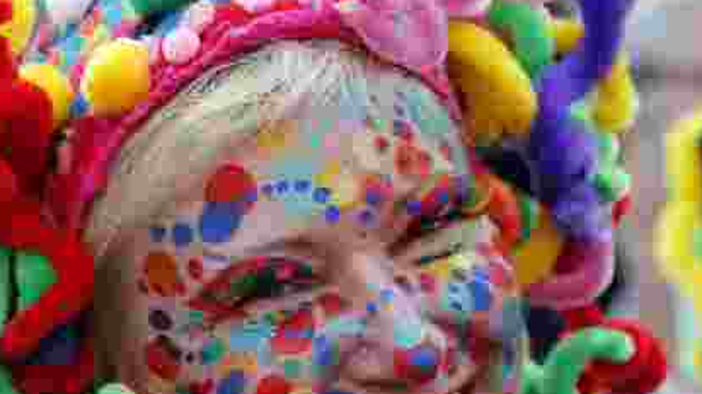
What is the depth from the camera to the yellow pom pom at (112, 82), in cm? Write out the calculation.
Edge pixels: (117, 38), (117, 116)
True size across the line of sight ≈ 2.6 cm
Size in pixels = 116 − 38 = 78 px
Focal length ≈ 5400 px
Distance from the camera = focal length × true size ÷ size in pixels = 5400 × 2.6 ÷ 78 = 180.0 cm
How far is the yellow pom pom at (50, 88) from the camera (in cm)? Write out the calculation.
Edge pixels: (24, 63), (67, 120)
True size across the line of sight ≈ 2.5 cm
Size in pixels = √((67 − 24)² + (120 − 63)²) = 71 px
Distance from the camera = focal length × true size ÷ size in pixels = 5400 × 2.5 ÷ 71 = 190.1 cm
